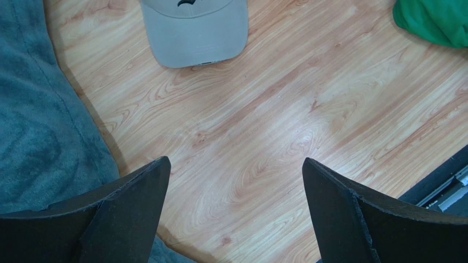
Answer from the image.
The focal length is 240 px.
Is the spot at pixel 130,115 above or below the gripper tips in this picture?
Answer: above
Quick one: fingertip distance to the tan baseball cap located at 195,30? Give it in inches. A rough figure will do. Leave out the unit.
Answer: 11
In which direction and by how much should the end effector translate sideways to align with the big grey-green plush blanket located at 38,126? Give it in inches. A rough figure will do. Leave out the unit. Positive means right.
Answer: -10
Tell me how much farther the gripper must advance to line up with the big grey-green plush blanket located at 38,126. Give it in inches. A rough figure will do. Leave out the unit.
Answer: 5
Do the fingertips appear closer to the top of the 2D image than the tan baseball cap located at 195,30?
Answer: no
